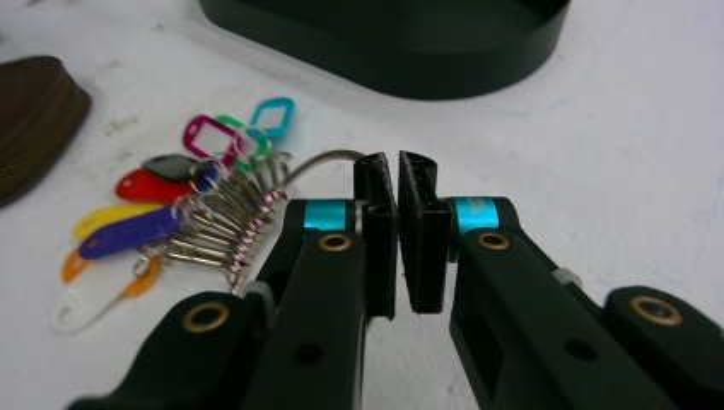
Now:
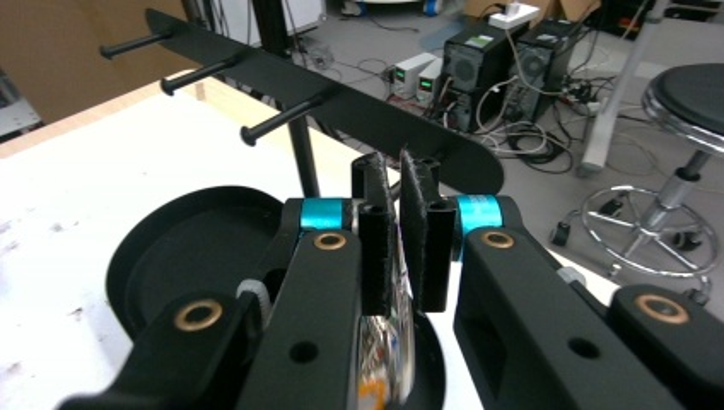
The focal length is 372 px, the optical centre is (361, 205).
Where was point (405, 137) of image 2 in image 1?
moved
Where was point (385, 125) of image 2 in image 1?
moved
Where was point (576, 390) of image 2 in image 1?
on the gripper
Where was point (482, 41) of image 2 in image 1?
out of view
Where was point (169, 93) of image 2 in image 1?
out of view
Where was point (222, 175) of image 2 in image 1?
out of view
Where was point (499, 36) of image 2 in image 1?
out of view
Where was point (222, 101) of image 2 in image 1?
out of view
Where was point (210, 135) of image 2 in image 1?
out of view
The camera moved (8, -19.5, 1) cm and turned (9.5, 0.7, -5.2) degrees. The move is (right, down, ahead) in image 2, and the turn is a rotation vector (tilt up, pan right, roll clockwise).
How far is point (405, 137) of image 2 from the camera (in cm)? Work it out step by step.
Match in image 1: it moved, so can't triangulate
Depth: about 15.0 cm
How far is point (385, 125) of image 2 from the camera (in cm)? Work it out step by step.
Match in image 1: it moved, so can't triangulate
Depth: about 15.4 cm
